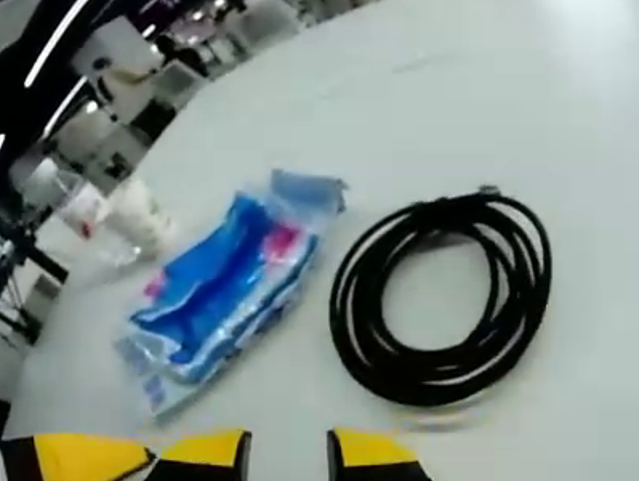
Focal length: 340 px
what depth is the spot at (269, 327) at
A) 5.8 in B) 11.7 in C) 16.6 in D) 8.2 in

D)

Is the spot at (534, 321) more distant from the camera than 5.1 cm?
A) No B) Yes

B)

